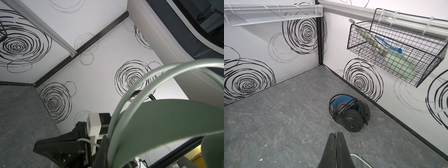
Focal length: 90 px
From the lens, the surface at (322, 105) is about 55 centimeters away.
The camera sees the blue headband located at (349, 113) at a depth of 42 centimeters.
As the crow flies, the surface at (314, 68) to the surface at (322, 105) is 37 centimeters.
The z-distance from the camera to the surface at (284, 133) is 43 centimeters.
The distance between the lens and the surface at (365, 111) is 43 centimeters.
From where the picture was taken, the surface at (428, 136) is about 46 centimeters away.
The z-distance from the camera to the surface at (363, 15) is 43 centimeters.
